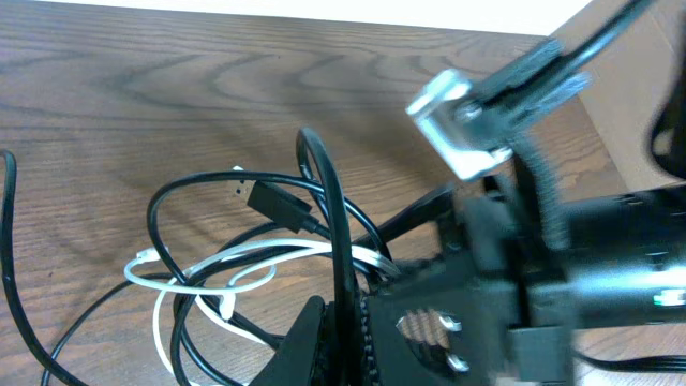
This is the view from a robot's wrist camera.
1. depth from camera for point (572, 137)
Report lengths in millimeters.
719 mm
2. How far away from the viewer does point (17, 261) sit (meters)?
0.28 m
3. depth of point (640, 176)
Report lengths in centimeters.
72 cm
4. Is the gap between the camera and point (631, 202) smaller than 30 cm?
yes
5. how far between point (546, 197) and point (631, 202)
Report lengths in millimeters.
50 mm
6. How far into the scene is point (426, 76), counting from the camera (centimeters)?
58 cm
